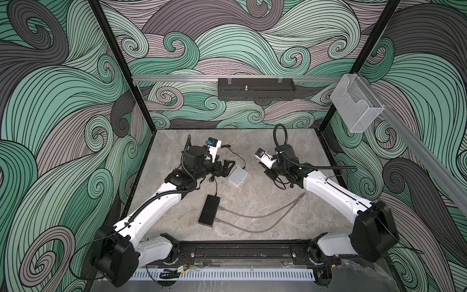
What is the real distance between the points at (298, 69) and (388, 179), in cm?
67.2
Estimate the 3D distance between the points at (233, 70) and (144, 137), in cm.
72.0
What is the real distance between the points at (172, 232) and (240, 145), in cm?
62.7
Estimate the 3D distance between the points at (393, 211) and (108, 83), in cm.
138.1
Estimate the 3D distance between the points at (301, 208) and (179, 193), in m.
0.645
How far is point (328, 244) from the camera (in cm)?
59.7
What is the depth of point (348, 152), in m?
1.025
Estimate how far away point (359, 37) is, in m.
0.844
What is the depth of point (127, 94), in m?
0.981
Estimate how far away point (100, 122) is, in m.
0.778
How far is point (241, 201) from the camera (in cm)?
91.0
